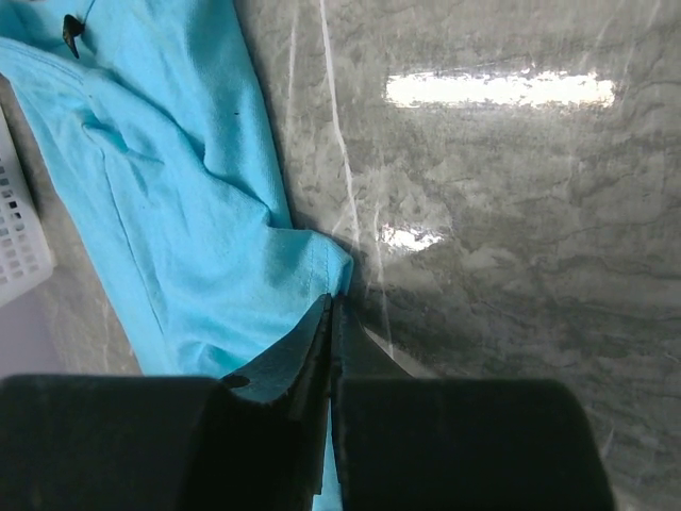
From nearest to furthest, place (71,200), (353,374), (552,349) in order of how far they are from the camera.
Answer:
(353,374), (552,349), (71,200)

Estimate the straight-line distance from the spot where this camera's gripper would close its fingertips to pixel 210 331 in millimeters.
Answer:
87

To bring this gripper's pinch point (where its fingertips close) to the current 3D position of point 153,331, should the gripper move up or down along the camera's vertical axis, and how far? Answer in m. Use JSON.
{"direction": "down", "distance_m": 0.031}

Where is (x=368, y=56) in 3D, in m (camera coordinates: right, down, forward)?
(0.005, -0.054, 0.114)

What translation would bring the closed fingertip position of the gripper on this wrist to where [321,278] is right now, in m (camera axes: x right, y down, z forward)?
(-0.004, -0.010, 0.000)

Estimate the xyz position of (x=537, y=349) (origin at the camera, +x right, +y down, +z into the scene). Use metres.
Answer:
(0.049, 0.025, 0.108)

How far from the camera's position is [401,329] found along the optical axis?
0.137m

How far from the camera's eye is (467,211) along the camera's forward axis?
109mm

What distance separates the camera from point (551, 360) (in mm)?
106

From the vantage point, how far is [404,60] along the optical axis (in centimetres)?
10.7

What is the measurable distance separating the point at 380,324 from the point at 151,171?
0.436ft

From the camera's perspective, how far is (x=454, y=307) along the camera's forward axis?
12.1 cm

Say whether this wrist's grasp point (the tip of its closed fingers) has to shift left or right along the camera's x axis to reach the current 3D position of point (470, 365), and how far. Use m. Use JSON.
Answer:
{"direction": "right", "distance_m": 0.041}

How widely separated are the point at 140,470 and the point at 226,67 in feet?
0.445

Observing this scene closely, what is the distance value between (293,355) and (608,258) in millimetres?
72

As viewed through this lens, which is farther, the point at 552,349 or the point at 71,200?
the point at 71,200

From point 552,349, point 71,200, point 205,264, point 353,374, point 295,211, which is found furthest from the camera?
point 71,200

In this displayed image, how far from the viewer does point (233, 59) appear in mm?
138

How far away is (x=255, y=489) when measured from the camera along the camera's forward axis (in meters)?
0.046

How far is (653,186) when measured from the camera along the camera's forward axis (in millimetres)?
81

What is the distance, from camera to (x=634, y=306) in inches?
3.53

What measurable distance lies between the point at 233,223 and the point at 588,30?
12.8cm

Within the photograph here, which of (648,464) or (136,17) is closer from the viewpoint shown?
(648,464)

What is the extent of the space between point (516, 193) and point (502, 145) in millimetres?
12

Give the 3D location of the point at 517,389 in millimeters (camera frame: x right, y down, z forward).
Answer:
(14, 11, 34)

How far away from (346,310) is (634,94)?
8.8cm
